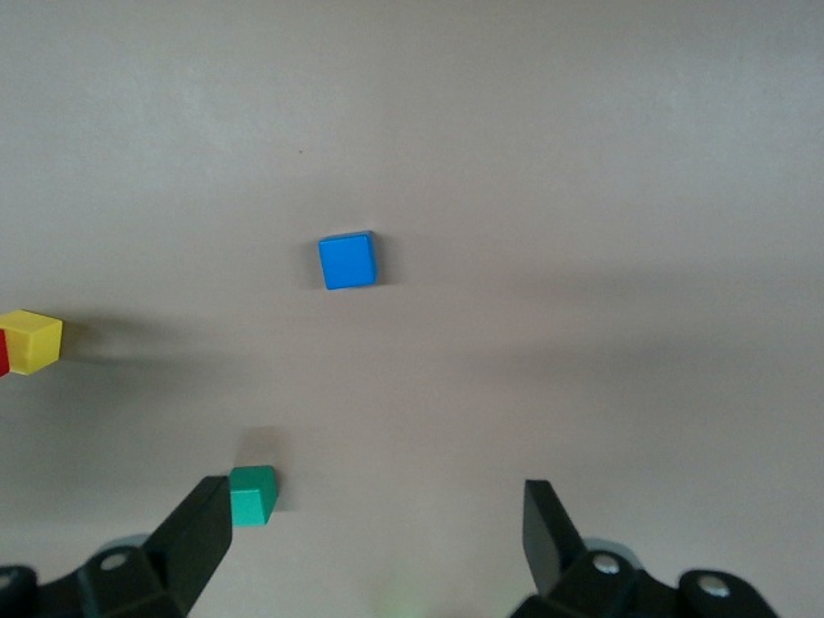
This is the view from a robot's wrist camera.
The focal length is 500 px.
Query: Counting the royal blue matte cube at column 348, row 254 and the yellow block at column 32, row 335, how many lie further left in the image than the yellow block at column 32, row 335: one or none?
Result: None
Query: If I poke the yellow block at column 32, row 335 on its left side, will it slide toward the centre of the photo?
Result: Yes
